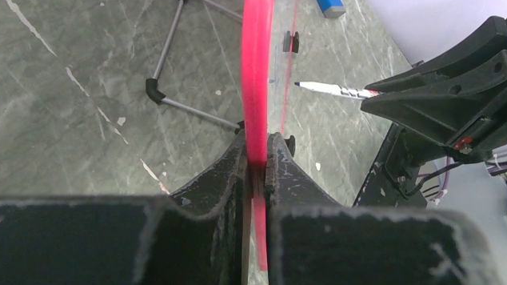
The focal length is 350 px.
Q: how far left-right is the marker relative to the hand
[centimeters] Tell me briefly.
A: Taken left-right from the claw, the marker is located 5.9cm to the right.
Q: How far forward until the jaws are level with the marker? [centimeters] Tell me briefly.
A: Depth-wise, along the approach, the marker lies in front of the fingers by 11.8cm.
